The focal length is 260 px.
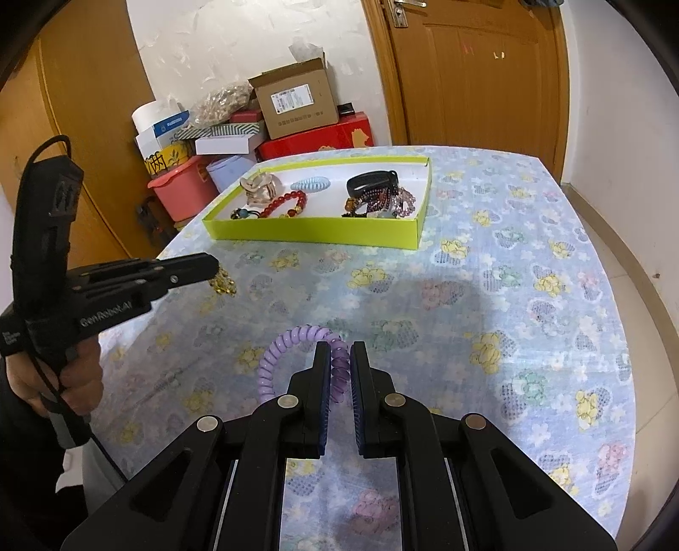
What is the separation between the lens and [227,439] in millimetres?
60

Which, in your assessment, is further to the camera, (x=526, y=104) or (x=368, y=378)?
(x=526, y=104)

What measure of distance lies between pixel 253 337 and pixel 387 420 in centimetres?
15.6

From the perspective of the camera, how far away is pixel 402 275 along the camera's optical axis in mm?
212

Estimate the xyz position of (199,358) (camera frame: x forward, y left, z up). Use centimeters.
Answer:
(19.7, 12.0, -6.4)

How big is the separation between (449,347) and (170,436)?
22.0 centimetres

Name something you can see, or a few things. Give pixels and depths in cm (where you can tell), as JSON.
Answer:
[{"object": "purple coil band", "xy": [297, 360]}, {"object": "desk", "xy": [488, 297], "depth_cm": 17.6}]

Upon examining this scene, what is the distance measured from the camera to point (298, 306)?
0.214 m

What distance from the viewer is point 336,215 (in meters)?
0.294

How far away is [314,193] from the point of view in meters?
0.347

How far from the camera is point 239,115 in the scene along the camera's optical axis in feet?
2.249

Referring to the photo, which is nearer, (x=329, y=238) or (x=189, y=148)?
(x=329, y=238)

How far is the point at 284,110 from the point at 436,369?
0.887 meters

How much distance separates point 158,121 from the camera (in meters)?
0.659

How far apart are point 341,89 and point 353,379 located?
1.040 metres

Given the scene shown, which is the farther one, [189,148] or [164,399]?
[189,148]

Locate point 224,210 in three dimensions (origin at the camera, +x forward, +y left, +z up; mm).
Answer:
(348, 167, 110)

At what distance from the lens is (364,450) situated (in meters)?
0.062
